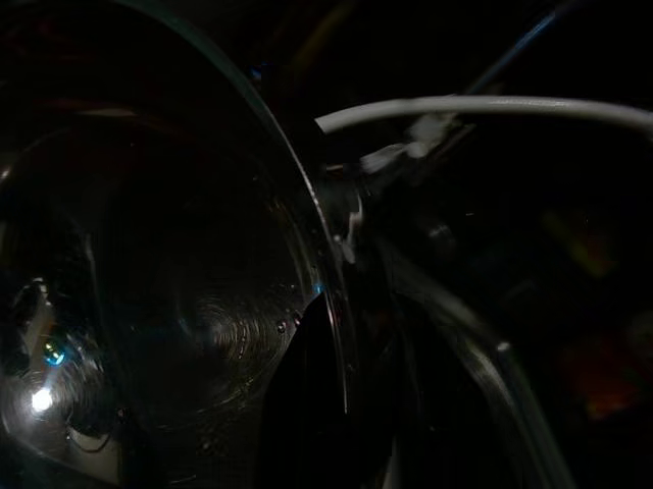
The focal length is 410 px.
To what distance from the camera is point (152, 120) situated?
0.367 ft

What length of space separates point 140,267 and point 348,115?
185 millimetres

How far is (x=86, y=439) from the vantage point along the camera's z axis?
0.143m

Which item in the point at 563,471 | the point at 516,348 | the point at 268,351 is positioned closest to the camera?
the point at 268,351

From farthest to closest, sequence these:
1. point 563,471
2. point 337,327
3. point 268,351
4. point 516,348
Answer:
point 516,348 > point 563,471 > point 268,351 > point 337,327

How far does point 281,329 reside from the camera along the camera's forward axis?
0.386ft

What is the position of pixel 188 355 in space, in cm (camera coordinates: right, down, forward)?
(-4.6, 4.2, 13.5)

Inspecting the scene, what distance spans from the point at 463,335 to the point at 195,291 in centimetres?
43.6

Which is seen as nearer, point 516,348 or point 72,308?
point 72,308

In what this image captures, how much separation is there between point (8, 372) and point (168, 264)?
76mm

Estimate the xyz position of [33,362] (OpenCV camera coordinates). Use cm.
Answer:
(-10.7, 4.9, 14.7)

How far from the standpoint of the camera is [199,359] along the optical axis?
5.28 inches

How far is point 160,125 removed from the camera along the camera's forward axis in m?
0.112

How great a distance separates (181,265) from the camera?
0.135 meters

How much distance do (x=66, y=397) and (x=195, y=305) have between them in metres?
0.064

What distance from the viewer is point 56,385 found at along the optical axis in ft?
0.480

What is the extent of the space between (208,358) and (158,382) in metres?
0.023

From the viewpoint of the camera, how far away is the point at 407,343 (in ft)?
0.237

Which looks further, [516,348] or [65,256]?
[516,348]

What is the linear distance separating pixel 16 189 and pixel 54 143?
23 mm

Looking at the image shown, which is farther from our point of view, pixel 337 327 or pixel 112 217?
pixel 112 217

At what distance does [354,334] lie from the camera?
6.8cm

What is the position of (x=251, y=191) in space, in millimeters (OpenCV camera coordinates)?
(-20, -11, 107)
